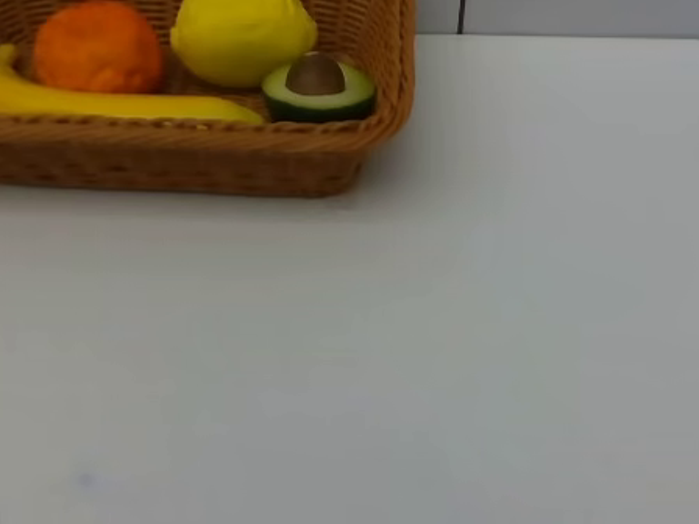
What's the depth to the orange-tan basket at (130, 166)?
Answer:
Roughly 52.6 centimeters from the viewpoint.
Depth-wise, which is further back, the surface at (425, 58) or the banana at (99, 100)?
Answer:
The surface at (425, 58) is more distant.
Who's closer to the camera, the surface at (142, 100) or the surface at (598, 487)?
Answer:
The surface at (598, 487), it seems.
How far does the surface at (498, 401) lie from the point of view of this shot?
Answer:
Maybe 44.7 centimeters.
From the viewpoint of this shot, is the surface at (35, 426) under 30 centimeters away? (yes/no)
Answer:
no
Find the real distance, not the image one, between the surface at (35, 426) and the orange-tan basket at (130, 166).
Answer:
I get 16.0 centimeters.
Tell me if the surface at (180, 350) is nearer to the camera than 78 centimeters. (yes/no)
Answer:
yes
